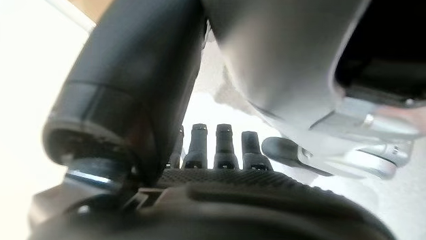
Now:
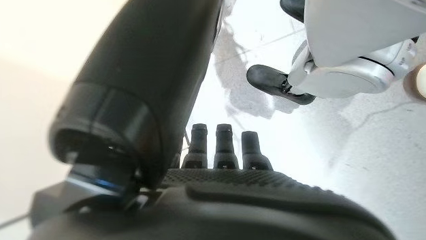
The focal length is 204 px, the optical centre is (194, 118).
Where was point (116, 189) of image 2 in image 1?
on the gripper
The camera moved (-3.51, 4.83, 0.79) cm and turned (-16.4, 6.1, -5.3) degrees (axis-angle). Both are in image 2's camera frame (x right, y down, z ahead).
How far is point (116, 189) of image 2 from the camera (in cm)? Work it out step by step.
Same point in image 1: it moves with the camera, so can't triangulate
Depth by eye: about 5.7 cm
